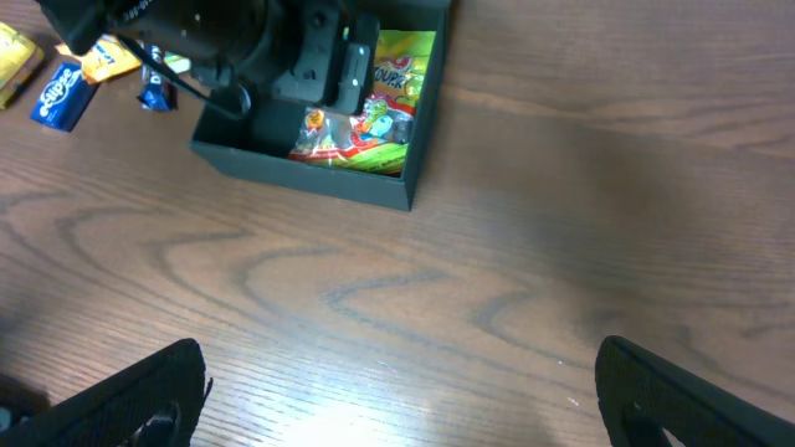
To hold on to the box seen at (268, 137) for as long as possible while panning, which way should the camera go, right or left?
left
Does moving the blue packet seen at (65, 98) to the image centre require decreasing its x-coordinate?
no
